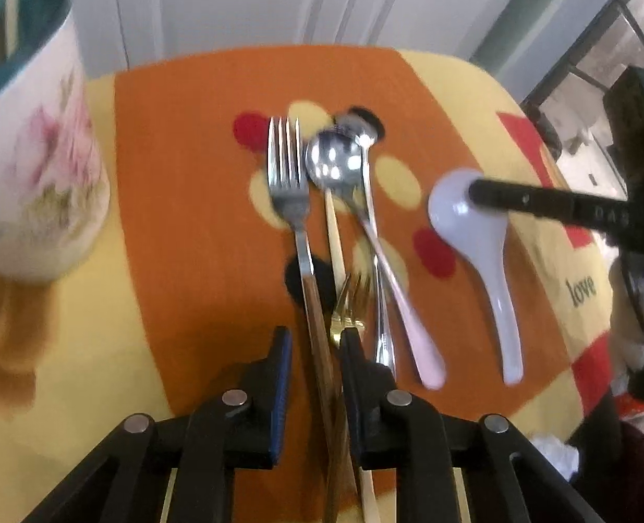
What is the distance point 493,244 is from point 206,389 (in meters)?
0.193

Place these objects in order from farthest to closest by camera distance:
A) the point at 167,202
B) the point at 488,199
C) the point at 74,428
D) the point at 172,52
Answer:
1. the point at 172,52
2. the point at 488,199
3. the point at 167,202
4. the point at 74,428

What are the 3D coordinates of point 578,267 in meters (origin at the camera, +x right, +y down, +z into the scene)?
(0.240, 0.006, 0.231)

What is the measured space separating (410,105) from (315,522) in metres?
0.296

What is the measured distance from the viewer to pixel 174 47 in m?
0.473

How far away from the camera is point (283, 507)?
12.1cm

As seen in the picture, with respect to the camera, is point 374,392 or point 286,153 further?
point 286,153

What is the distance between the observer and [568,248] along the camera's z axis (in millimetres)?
235

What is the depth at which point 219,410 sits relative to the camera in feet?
0.235

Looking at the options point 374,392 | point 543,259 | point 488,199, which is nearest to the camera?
point 374,392

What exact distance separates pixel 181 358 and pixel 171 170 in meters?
0.107

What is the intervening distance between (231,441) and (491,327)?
0.176 metres

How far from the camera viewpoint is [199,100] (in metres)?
0.192

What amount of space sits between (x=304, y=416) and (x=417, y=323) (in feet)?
0.256

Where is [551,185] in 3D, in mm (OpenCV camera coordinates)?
(236, -78, 261)

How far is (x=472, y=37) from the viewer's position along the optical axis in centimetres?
65.4

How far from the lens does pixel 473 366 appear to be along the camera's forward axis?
17.0cm

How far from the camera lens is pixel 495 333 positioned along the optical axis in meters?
0.182

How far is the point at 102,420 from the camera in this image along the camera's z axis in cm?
11.4

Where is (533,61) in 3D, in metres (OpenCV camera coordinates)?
(0.569, -0.533, 0.595)

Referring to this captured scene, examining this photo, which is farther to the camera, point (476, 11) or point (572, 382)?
point (476, 11)

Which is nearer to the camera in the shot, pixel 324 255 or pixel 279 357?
pixel 279 357

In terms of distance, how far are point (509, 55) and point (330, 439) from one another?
1000mm
